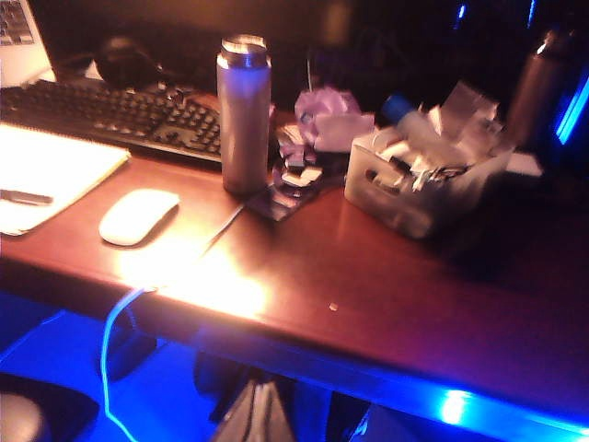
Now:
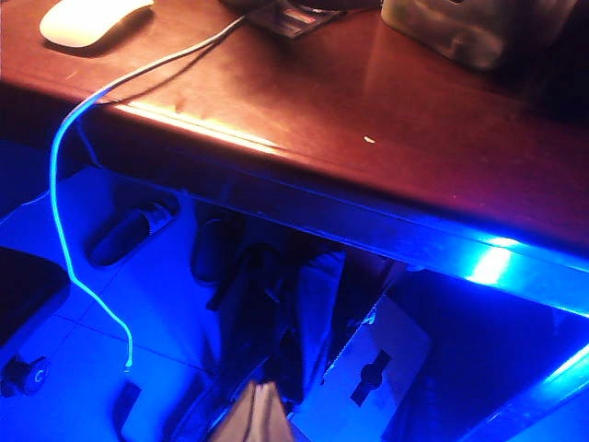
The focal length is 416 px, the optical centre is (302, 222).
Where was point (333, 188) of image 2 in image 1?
[307, 348]
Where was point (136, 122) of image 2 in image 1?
[170, 303]
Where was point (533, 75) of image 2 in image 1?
[457, 239]
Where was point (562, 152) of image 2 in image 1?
[473, 309]
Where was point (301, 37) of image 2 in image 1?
[286, 219]
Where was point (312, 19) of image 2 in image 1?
[293, 203]
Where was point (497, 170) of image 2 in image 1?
[423, 328]
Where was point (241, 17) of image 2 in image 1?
[242, 206]
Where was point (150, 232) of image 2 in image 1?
[156, 348]
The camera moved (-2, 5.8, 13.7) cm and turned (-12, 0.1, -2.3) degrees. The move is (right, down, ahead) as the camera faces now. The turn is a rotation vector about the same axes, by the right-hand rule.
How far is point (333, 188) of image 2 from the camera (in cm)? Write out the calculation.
Match in image 1: (307, 348)
Lens distortion: small
Without the rotation = (307, 348) rotated by (12, -0.1, 2.3) degrees = (303, 257)
Shift in y = 257 - 188 = 69 px
Pixels from centre = 257 - 222 = 35 px
Depth = (focal length × move down - pixels from centre × move ahead) / shift = (416 × 5.8 - 35 × 13.7) / 69 = (2412.8 - 479.5) / 69 = 1933.3 / 69 = 28.0 cm
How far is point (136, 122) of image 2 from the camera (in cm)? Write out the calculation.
Match in image 1: (170, 303)
Lens distortion: small
Without the rotation = (170, 303) rotated by (12, -0.1, 2.3) degrees = (170, 210)
Shift in y = 210 - 122 = 88 px
Pixels from centre = 210 - 222 = -12 px
Depth = (focal length × move down - pixels from centre × move ahead) / shift = (416 × 5.8 - (-12) × 13.7) / 88 = (2412.8 - (-164.4)) / 88 = 2577.2 / 88 = 29.3 cm
